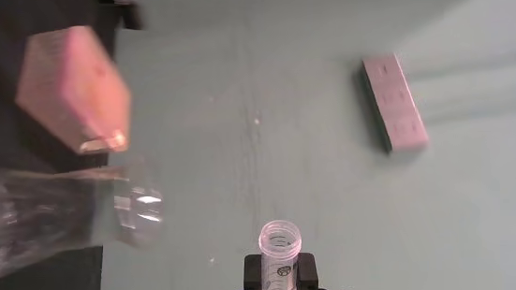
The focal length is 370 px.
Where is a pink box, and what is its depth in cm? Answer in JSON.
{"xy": [73, 91], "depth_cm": 32.0}
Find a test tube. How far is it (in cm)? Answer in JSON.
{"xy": [279, 240], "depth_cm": 15.4}
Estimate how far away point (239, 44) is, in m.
1.006
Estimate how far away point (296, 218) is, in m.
0.790
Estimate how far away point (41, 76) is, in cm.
32.4
